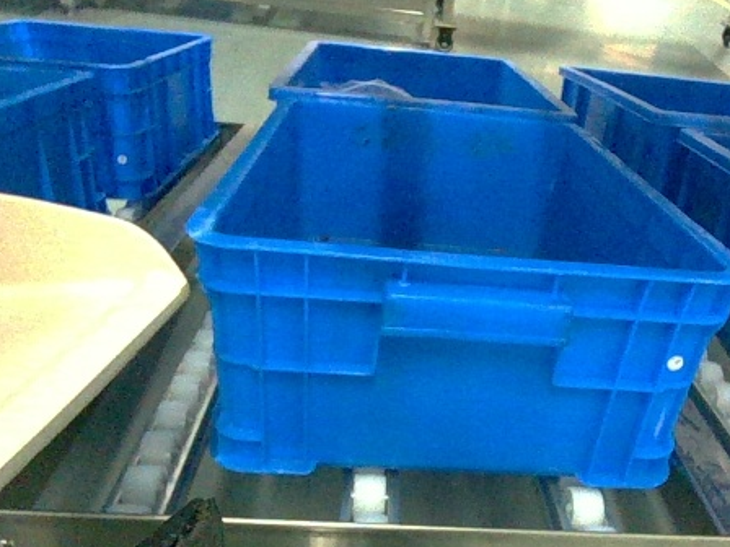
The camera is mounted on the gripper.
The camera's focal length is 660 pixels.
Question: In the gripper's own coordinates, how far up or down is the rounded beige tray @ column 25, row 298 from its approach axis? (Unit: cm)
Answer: down: 6.1

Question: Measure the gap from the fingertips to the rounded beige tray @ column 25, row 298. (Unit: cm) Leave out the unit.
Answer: 28.4

